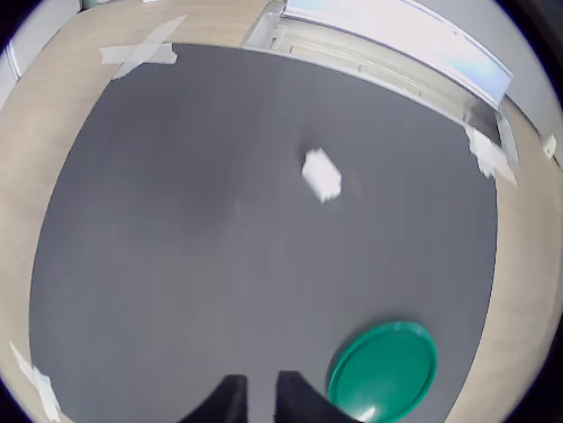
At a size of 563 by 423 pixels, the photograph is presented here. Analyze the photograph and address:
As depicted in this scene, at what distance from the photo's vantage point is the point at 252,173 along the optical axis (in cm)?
21.5

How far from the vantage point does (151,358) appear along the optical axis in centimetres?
17.1

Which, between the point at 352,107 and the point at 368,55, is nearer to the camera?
the point at 352,107

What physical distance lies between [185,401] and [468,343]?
0.734 feet

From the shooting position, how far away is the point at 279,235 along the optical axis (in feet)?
0.67

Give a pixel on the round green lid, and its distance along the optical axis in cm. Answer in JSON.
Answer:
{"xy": [386, 372], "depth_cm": 17.8}

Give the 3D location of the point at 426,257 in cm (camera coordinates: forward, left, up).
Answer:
(20.7, -10.6, -3.3)

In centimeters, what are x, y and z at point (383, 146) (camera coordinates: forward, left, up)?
(23.2, -7.9, 5.0)

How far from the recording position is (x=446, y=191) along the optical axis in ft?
0.74

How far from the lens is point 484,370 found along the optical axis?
0.18 metres

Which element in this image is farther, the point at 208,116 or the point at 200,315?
the point at 208,116

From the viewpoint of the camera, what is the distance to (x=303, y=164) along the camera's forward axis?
0.722ft

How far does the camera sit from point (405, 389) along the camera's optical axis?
0.17m

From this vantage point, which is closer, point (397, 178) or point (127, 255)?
point (127, 255)

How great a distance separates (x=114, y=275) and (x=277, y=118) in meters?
0.16

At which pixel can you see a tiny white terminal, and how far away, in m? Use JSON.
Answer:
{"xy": [323, 173], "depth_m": 0.198}

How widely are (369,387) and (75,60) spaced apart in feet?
1.48

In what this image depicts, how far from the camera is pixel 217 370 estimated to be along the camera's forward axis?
0.17 metres

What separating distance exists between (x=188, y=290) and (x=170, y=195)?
66 millimetres
